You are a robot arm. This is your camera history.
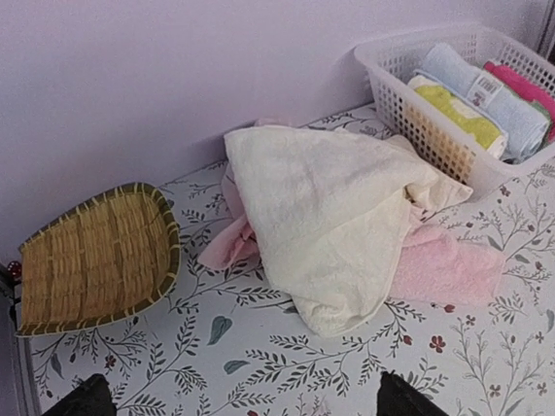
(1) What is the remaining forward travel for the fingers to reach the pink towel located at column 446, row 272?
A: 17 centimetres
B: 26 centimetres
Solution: A: 17 centimetres
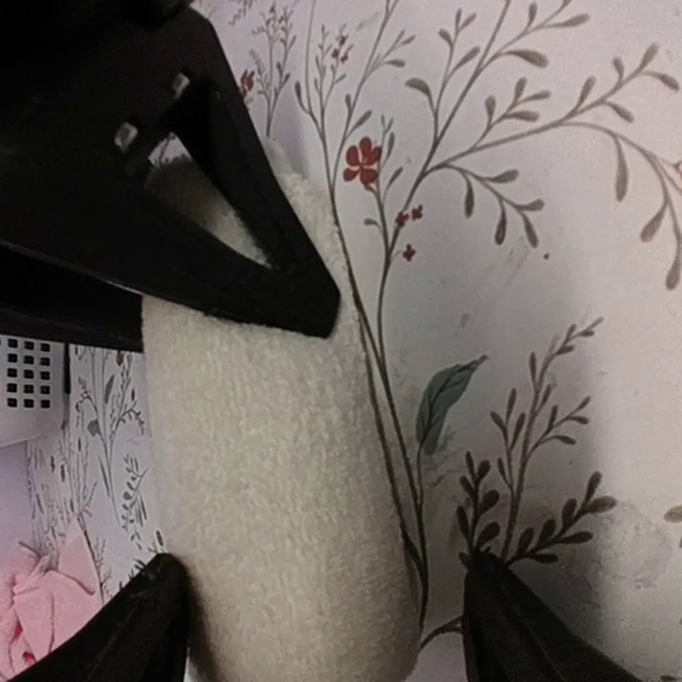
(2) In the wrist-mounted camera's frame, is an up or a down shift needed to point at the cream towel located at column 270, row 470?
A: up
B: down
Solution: A: up
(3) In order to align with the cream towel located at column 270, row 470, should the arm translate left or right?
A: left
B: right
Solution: A: left
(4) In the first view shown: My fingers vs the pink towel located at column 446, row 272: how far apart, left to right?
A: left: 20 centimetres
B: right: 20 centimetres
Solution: B: right: 20 centimetres
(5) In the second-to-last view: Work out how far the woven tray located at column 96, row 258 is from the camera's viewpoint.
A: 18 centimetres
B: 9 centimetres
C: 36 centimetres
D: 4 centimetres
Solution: C: 36 centimetres
